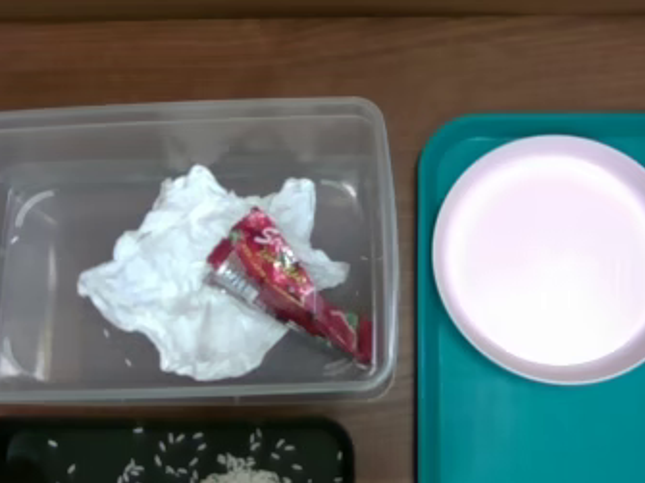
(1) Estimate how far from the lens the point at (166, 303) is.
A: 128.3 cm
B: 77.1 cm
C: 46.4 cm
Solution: C: 46.4 cm
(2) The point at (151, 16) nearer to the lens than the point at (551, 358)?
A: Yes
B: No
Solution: B: No
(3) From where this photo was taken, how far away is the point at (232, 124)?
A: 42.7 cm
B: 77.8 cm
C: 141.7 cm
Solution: A: 42.7 cm
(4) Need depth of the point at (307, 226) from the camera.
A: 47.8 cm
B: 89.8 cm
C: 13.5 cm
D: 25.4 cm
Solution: A: 47.8 cm
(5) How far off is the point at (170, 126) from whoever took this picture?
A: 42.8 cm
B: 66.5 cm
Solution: A: 42.8 cm
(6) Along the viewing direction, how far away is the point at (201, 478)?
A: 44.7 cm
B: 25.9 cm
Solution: A: 44.7 cm
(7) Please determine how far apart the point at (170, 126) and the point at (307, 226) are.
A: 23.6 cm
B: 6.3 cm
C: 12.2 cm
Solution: C: 12.2 cm
